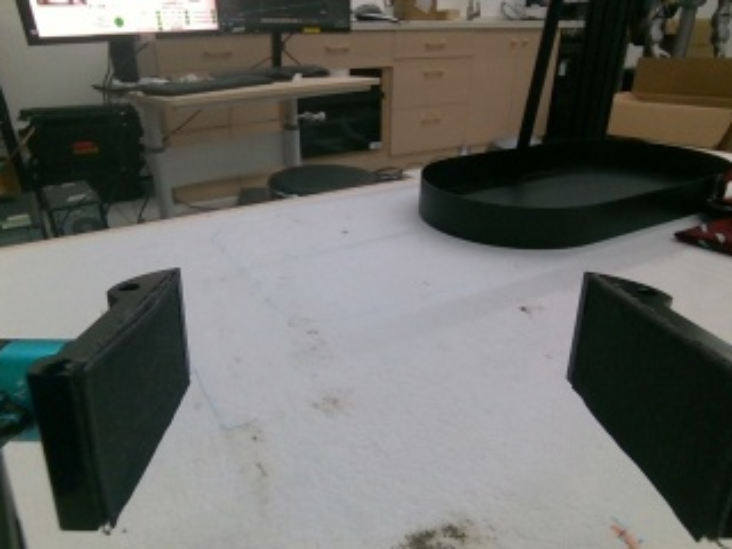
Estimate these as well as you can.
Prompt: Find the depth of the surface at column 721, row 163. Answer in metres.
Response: It's 0.454 m away.

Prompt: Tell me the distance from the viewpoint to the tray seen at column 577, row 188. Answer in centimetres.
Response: The depth is 48.7 cm.

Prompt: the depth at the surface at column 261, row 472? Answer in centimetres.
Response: Around 17.2 cm.

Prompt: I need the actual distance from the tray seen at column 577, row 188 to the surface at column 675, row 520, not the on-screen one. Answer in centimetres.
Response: 37.8 cm

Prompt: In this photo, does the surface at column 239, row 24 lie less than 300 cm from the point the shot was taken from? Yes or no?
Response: yes

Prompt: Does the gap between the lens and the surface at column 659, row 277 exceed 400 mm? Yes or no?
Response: no

